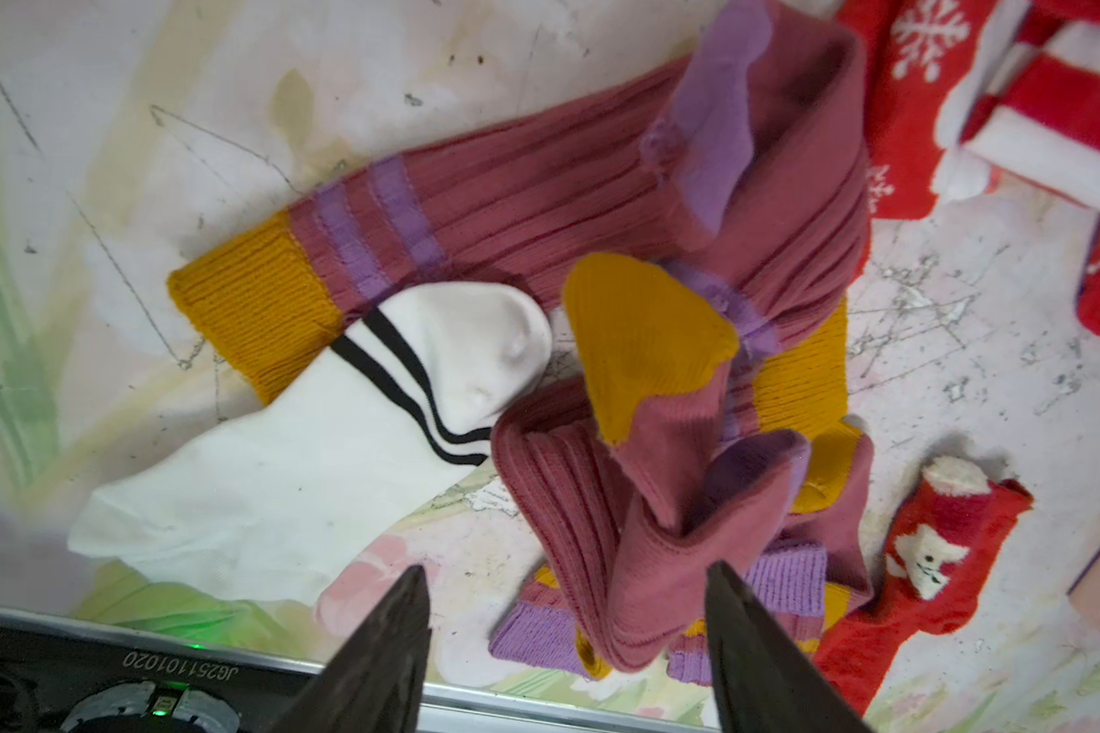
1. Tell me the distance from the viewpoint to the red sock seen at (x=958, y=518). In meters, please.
Approx. 0.224m.
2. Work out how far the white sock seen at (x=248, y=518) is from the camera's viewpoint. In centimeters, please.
Approx. 17.7cm.
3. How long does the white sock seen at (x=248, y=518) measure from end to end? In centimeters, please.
Approx. 18.9cm.
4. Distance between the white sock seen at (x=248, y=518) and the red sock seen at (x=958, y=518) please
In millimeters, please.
Approx. 328mm.
